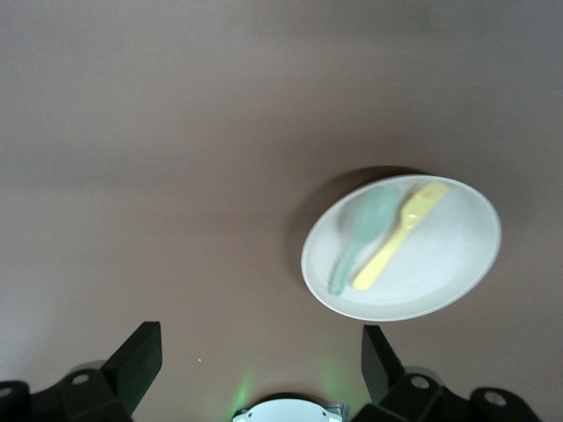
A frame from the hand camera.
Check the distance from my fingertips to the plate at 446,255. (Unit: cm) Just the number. 28.7
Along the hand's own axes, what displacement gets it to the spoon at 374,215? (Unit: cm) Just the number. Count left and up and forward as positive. (-9.6, 4.7, 16.5)
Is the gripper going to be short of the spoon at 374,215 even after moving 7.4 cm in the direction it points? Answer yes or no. Yes
